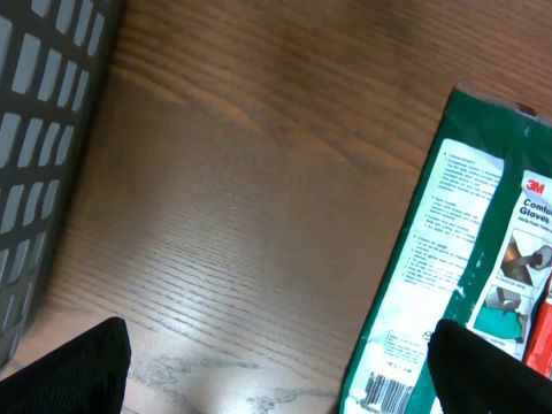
Operator: Which way, left or right, should the packet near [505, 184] be dragged across the image to reach the grey basket near [6, 56]?
Robot: left
Operator: Is the grey basket near [6, 56] at a smaller or larger distance from the camera than the packet? Say closer or farther.
Robot: closer
Operator: Vertically in the image, from the grey basket near [6, 56] to the packet: up or down?
Robot: down
